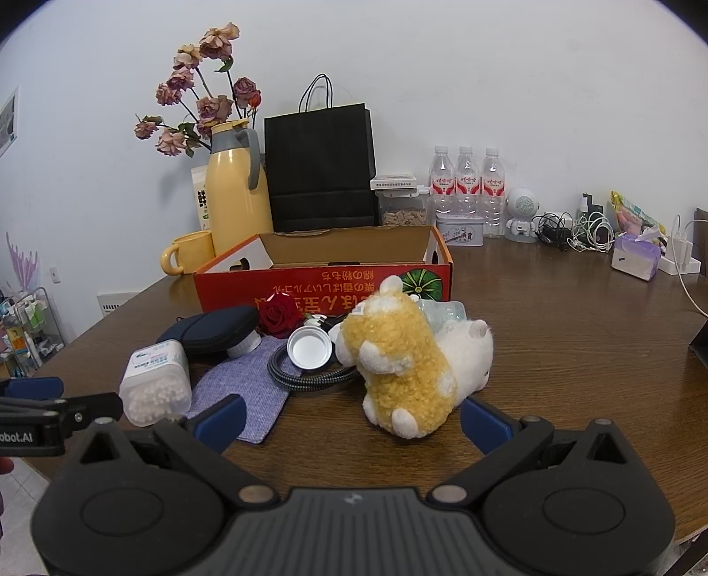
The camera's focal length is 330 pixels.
### The surface at (455,153) — depth? (Unit: centimeters) Reply in plain English.
Looks like 72.6 centimeters.

### The surface at (502,352) — depth? (Unit: centimeters) Reply in plain English.
Looks like 31.8 centimeters.

### The surface at (133,293) — depth? (Unit: centimeters) Reply in plain English.
Looks like 110.3 centimeters.

### The surface at (131,122) — depth? (Unit: centimeters) Reply in plain English.
Looks like 79.8 centimeters.

### The surface at (341,136) — depth? (Unit: centimeters) Reply in plain English.
Looks like 65.7 centimeters.

### The surface at (159,354) — depth? (Unit: centimeters) Reply in plain English.
Looks like 27.5 centimeters.

